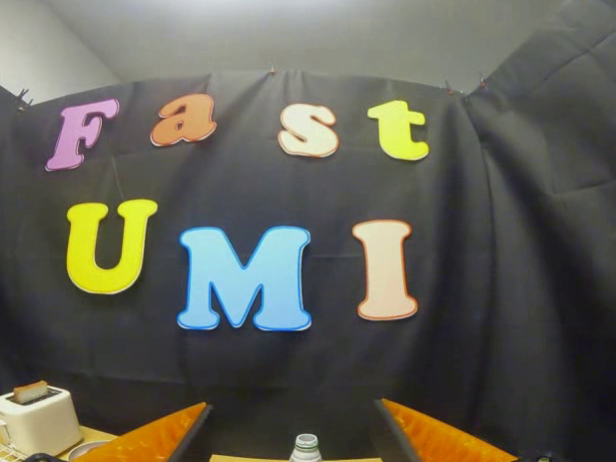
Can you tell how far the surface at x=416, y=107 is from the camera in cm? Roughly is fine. 102 cm or so.
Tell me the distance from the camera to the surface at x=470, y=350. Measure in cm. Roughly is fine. Close to 75 cm.
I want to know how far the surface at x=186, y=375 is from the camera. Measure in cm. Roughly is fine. The surface at x=186, y=375 sits about 72 cm away.
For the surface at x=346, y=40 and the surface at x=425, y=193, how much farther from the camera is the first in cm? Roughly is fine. The gap is 81 cm.
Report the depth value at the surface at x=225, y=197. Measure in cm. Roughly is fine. I'd estimate 86 cm.
